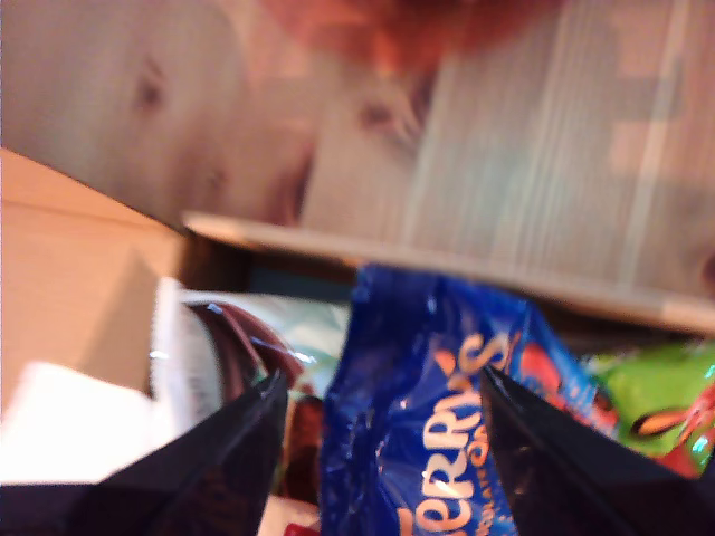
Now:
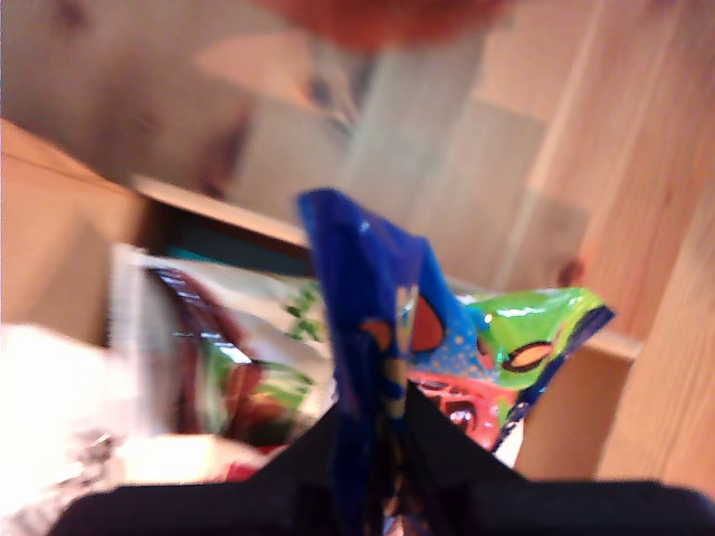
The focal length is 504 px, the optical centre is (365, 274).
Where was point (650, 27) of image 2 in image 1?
out of view
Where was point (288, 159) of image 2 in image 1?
[354, 189]
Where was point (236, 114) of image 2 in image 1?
[300, 152]
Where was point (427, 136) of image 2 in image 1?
[503, 139]
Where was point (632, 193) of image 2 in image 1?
out of view
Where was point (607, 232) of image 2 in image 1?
out of view
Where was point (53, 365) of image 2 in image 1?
[91, 406]
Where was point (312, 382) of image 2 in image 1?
hidden
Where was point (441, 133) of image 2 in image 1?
[520, 132]
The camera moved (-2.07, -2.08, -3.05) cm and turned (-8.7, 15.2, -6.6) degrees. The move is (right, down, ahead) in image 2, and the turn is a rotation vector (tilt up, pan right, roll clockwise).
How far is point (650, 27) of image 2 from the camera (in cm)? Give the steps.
Match in image 1: out of view, so can't triangulate
Estimated depth ≈ 26.5 cm
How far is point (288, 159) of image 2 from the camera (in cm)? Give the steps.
Match in image 1: (354, 189)
Lens distortion: small
Without the rotation = (354, 189) rotated by (8.7, -15.2, 6.6) degrees = (229, 93)
Disparity in y = 93 − 159 = -66 px
Pixels from centre = 93 − 274 = -181 px
Depth = (focal length × move down − pixels from centre × move ahead) / disparity = (504 × (-2.08) − (-181) × (-3.05)) / (-66) = (-1048.32 − 552.05) / (-66) = -1600.37 / (-66) = 24.2 cm
